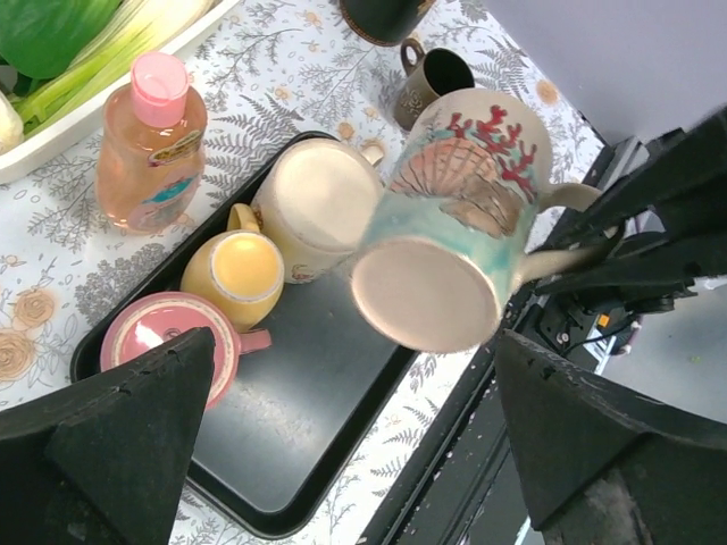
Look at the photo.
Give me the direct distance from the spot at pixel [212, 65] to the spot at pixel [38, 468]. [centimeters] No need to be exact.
Around 52 centimeters.

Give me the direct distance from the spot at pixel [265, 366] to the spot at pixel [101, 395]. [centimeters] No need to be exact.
Around 37 centimeters.

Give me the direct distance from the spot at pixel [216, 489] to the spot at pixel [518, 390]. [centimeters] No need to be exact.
Around 36 centimeters.

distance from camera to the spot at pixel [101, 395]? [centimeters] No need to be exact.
The spot at pixel [101, 395] sits about 9 centimeters away.

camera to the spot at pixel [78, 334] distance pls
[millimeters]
I'd estimate 396 millimeters.

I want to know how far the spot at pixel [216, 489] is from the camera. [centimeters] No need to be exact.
Its depth is about 40 centimeters.

